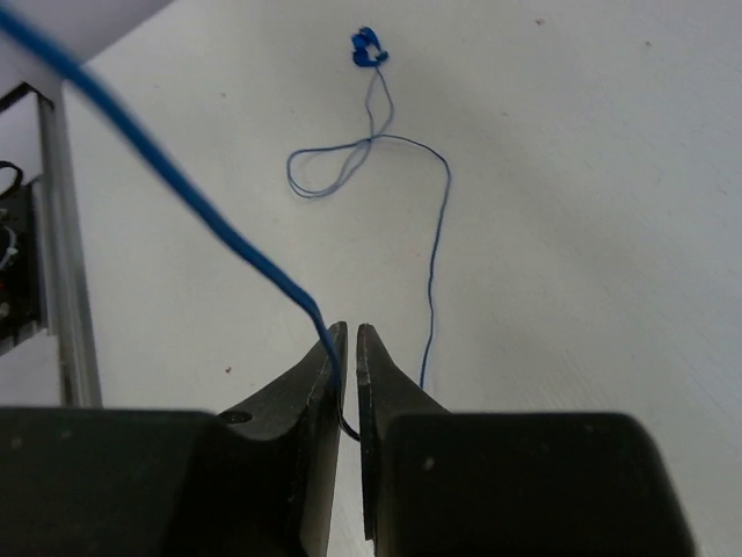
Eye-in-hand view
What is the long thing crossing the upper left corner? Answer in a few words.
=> A blue cord
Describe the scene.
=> A dark two-fingered gripper reaches over a pale, flat surface with a few small specks on it. A thin blue cord runs past its fingertips, and more blue cord lies loosely looped on the surface, leading to a small blue object at the top. Part of some dark equipment is visible at the left edge.
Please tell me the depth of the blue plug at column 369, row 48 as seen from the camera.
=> About 45.0 cm.
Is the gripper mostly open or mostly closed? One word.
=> Closed
